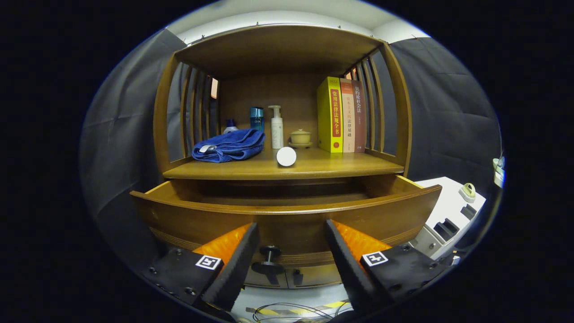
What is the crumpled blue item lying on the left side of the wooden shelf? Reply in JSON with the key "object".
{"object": "cloth or towel"}
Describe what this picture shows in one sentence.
A gripper faces a wooden cabinet with an open drawer, above which a shelf holds a blue cloth, bottles, a small lidded pot and some upright books.
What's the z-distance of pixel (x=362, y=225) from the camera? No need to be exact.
Roughly 14 centimeters.
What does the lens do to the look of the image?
Strong fisheye distortion with dark corners
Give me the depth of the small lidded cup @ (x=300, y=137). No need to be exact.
Roughly 49 centimeters.
